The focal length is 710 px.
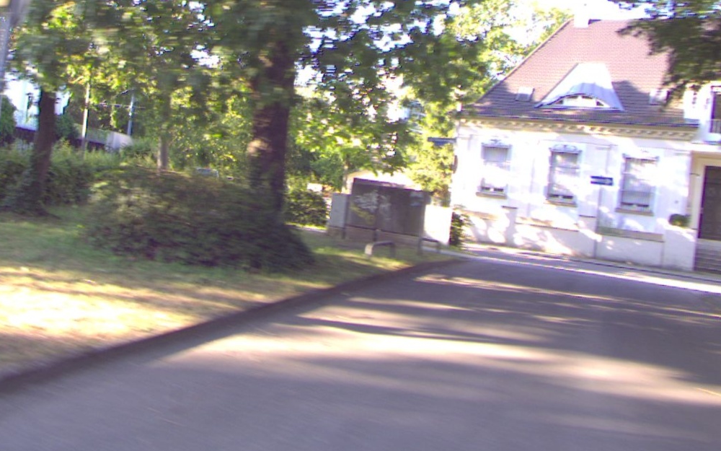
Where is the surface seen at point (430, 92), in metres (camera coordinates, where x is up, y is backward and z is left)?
(3.03, -17.12, -1.59)

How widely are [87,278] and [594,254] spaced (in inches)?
939

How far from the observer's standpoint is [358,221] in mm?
18868

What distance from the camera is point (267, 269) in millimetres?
9566

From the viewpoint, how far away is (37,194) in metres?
12.8

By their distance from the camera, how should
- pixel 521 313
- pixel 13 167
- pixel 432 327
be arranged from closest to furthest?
1. pixel 432 327
2. pixel 521 313
3. pixel 13 167

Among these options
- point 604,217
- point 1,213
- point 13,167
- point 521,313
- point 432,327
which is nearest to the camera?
point 432,327

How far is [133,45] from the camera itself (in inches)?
294

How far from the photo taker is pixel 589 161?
3127 centimetres

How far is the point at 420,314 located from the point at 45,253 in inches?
193

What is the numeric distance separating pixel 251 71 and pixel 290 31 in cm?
99

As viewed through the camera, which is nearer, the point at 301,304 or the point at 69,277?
the point at 69,277

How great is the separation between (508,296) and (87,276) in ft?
22.5

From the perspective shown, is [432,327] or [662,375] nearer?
[662,375]

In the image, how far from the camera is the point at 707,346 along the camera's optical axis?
9.67m

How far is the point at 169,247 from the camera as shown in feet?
30.8

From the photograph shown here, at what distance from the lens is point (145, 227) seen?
9449 millimetres

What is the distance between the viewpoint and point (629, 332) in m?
9.86

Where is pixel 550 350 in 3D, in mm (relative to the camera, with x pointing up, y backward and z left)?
(-1234, -7967, -1926)

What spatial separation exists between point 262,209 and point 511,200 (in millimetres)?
23699

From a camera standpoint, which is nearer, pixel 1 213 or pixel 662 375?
pixel 662 375

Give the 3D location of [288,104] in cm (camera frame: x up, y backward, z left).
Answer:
(159, -959, 98)

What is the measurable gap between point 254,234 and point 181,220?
128 centimetres
